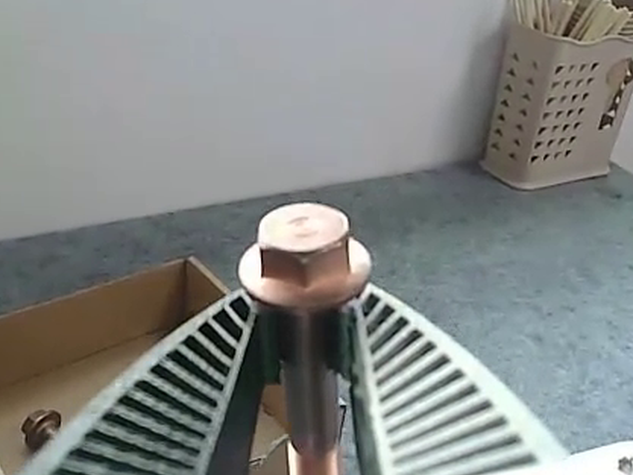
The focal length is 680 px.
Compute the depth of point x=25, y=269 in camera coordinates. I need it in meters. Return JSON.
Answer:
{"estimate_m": 0.482}
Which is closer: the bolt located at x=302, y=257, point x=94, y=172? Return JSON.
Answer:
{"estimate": "bolt located at x=302, y=257"}
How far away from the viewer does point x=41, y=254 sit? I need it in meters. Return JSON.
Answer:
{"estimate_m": 0.499}
